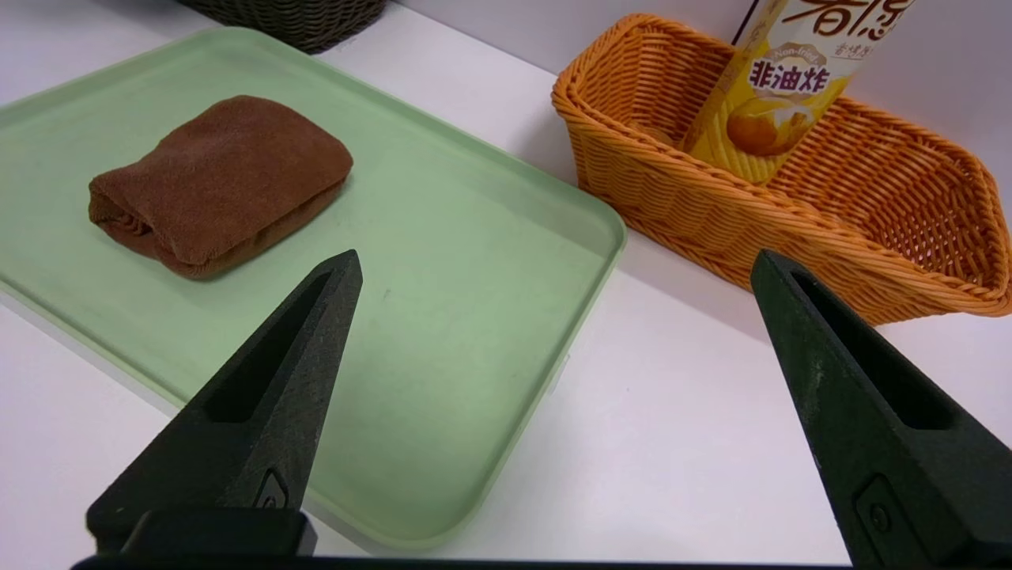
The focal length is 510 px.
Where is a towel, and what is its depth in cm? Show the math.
Position in the image: (221, 177)
Edges: (127, 246), (320, 128)
Apparent size = √((320 − 127)² + (246 − 128)²) = 226 px
Physical size ≈ 12.7 cm
Distance from the camera = focal length × physical size ÷ apparent size = 510 × 12.7 ÷ 226 = 28.7 cm
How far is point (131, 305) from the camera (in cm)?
26.9
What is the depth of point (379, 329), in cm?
28.7
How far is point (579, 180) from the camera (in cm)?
38.3
